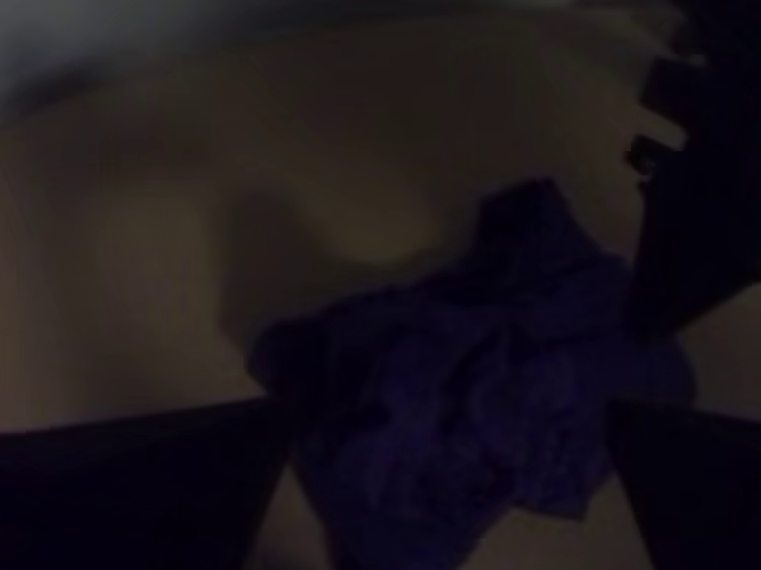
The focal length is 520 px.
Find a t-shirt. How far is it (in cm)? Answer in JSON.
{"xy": [487, 366], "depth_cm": 31.1}
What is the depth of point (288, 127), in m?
0.459
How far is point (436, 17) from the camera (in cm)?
59.9
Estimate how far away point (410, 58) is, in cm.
54.3
